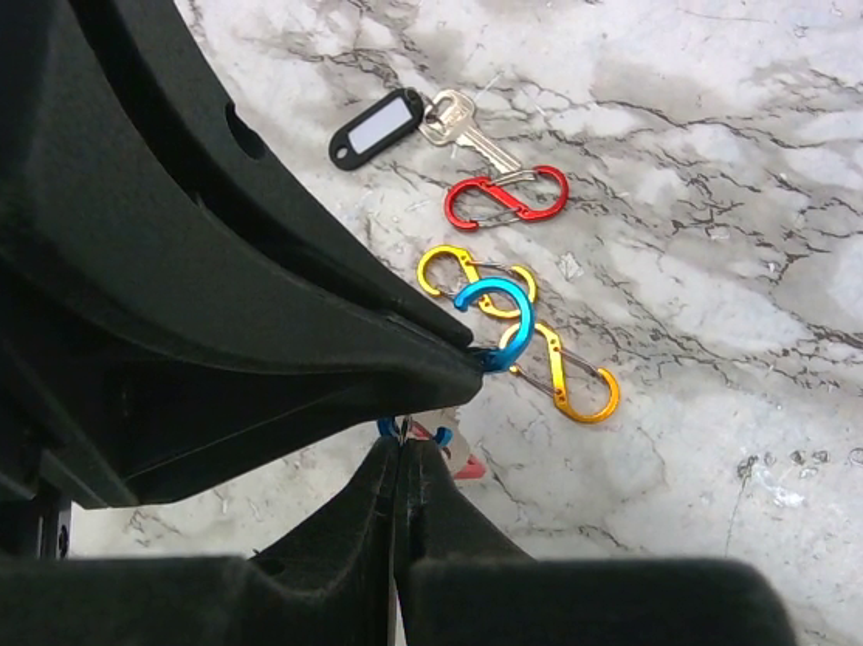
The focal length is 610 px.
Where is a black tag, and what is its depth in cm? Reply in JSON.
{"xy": [392, 116], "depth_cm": 27.2}
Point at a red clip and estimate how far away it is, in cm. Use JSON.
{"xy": [524, 213], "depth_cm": 24.7}
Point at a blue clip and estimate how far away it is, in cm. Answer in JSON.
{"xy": [496, 360], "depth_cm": 15.4}
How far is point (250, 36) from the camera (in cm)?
30.5
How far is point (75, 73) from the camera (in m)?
0.05
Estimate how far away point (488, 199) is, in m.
0.26
